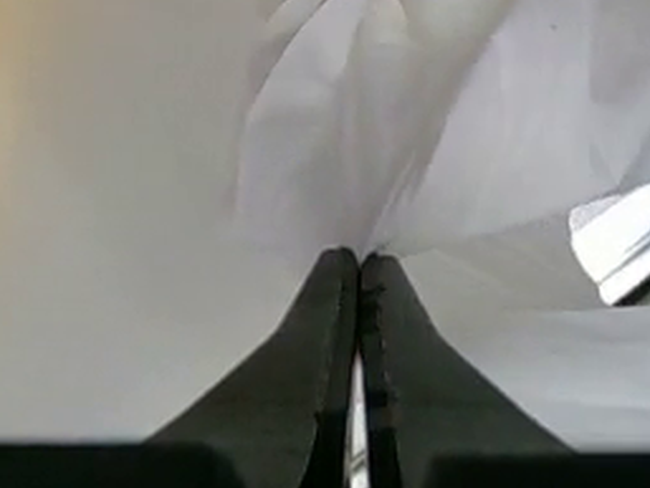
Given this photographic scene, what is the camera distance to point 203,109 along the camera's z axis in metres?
0.452

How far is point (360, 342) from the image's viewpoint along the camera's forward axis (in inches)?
4.43

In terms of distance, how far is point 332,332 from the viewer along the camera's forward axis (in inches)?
4.43

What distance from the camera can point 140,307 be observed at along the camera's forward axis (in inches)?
17.98

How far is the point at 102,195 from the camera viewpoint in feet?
1.506

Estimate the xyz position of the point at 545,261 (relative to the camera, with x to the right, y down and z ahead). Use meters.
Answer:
(0.096, 0.007, 0.428)

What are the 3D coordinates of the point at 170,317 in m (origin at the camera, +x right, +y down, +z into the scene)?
(-0.069, 0.032, 0.455)

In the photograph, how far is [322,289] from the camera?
0.426 feet

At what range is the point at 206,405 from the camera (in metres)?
0.093

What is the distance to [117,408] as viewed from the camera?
18.04 inches

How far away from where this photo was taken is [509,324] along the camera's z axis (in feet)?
1.376

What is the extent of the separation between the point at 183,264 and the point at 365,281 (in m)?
0.326

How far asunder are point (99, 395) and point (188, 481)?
0.439 metres

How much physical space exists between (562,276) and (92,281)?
8.34 inches

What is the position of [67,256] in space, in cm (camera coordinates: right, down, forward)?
(-11.8, 0.5, 46.2)
